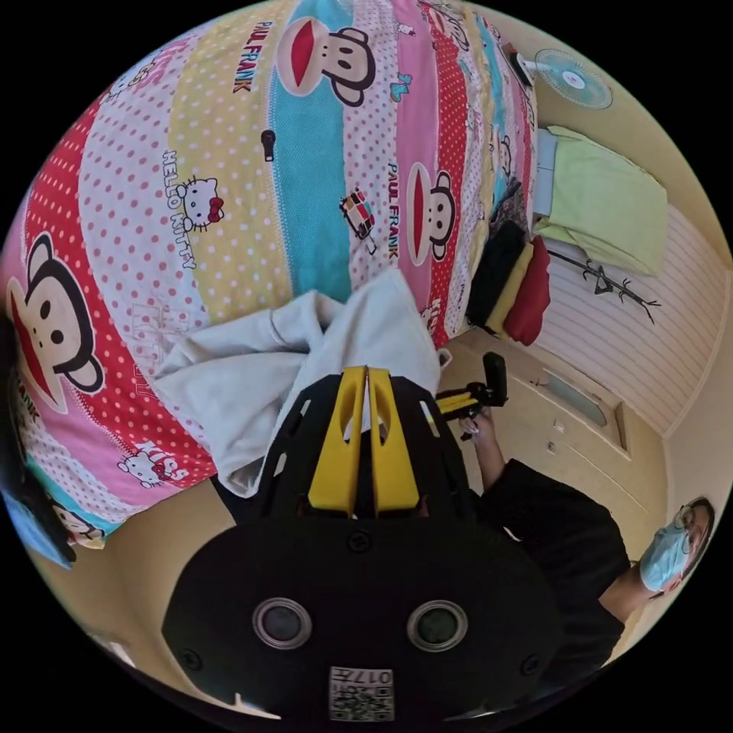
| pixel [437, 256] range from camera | 40 centimetres |
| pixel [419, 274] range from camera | 39 centimetres |
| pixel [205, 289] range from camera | 17 centimetres |
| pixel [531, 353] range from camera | 184 centimetres |
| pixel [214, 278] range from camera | 17 centimetres |
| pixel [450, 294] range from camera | 50 centimetres |
